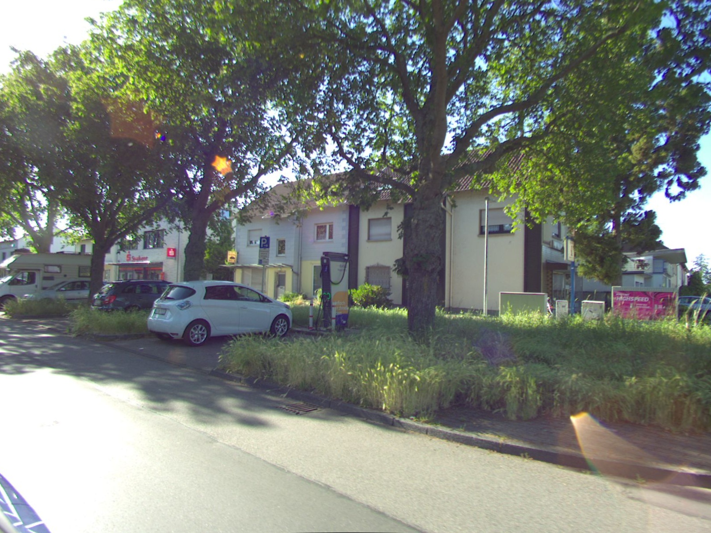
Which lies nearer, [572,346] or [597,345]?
[597,345]

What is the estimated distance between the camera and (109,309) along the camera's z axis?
48.1 feet

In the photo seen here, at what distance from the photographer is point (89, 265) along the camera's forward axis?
23726 millimetres

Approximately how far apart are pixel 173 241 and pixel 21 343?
3349 centimetres

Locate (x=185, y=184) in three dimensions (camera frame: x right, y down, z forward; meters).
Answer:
(-4.68, -2.20, 12.12)

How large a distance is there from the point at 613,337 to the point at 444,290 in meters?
14.7

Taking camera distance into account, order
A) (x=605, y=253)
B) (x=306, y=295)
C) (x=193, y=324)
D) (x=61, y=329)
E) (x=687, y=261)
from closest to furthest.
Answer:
(x=193, y=324)
(x=61, y=329)
(x=605, y=253)
(x=306, y=295)
(x=687, y=261)

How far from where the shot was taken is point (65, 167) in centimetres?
1737

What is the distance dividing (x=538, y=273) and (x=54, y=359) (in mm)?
19706

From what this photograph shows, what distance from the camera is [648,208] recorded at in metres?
17.3

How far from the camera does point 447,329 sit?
8.51 metres

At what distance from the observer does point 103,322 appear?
39.5ft

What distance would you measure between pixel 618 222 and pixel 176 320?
1731 cm

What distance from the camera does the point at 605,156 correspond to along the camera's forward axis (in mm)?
10786

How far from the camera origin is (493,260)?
2308 centimetres

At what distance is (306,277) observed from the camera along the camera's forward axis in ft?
102

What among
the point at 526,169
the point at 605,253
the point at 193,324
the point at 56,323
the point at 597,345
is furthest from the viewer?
the point at 605,253

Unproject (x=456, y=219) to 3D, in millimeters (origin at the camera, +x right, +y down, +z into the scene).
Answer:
(5549, -2533, 24461)

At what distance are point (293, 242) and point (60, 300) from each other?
615 inches

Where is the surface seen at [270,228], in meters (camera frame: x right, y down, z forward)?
(-6.37, -2.75, 32.97)

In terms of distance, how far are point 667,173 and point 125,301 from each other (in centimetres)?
2151

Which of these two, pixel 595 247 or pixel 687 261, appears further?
pixel 687 261

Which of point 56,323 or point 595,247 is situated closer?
point 56,323
